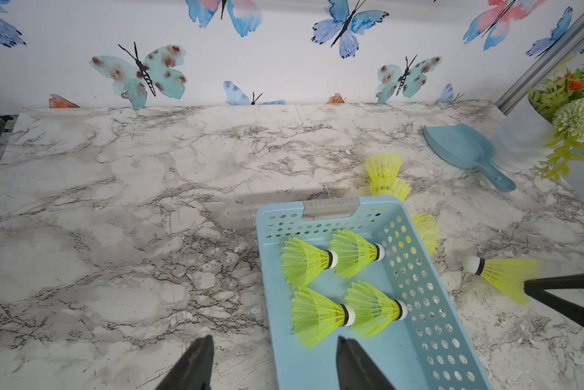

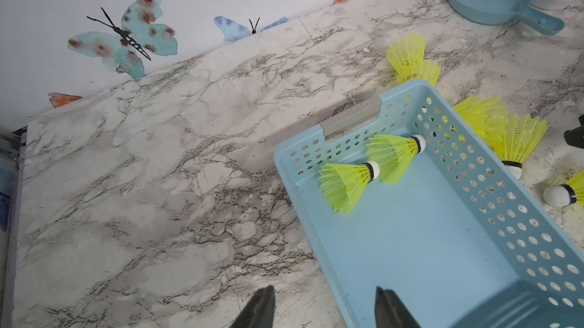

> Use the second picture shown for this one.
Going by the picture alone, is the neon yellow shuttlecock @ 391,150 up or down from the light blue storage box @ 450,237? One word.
Up
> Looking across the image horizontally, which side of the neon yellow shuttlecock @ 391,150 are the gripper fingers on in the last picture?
Left
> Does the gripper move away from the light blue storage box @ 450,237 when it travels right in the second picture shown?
No
